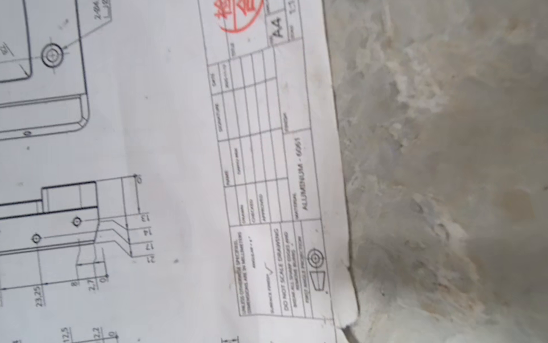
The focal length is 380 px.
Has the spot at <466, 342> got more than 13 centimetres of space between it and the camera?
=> Nope
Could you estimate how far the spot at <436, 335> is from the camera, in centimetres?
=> 10 centimetres
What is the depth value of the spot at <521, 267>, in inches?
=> 3 inches
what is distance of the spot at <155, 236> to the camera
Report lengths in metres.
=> 0.15 metres
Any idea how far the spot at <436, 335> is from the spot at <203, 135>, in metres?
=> 0.10 metres
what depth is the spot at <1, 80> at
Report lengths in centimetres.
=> 17 centimetres
